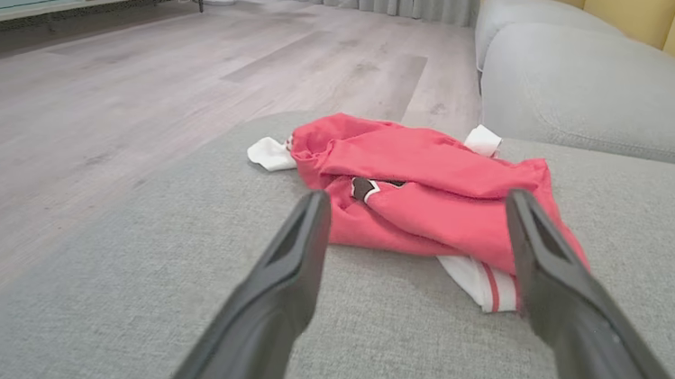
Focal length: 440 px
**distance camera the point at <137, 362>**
21.9 centimetres

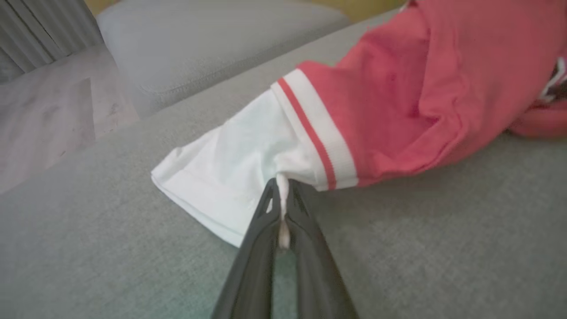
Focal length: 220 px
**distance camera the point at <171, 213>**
13.1 centimetres

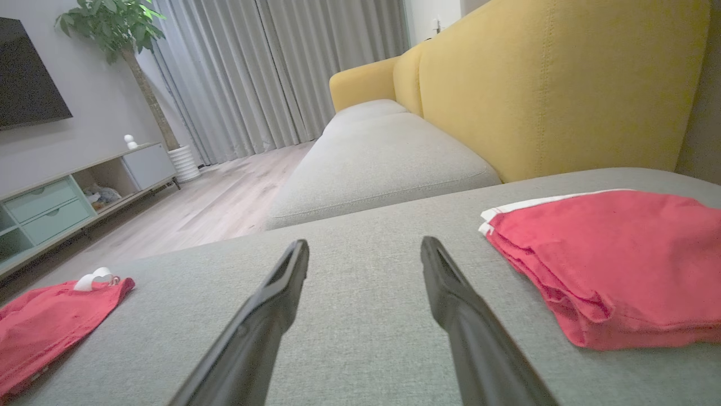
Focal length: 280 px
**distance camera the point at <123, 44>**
255.7 centimetres

